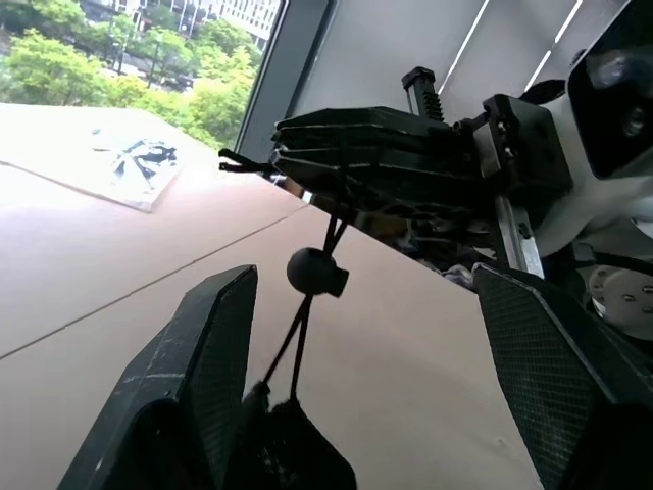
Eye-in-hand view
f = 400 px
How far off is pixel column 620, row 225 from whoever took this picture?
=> 17.5 centimeters.
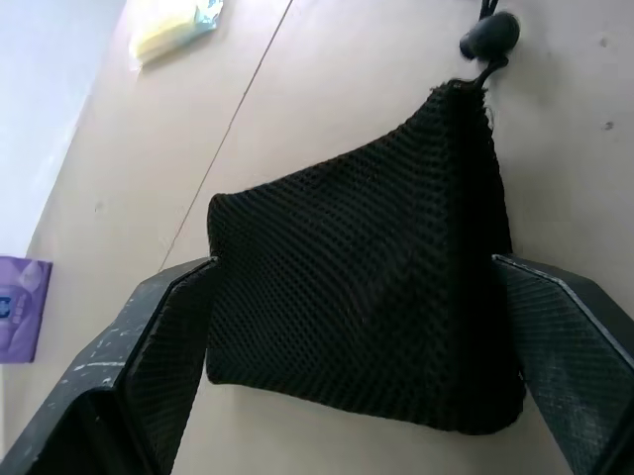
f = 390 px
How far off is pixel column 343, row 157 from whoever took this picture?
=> 15.2 centimeters.
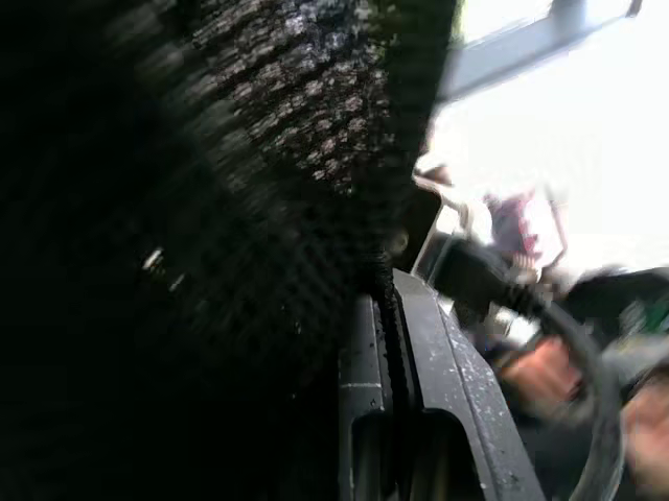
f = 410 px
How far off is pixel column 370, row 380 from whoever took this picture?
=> 6.2 centimeters.
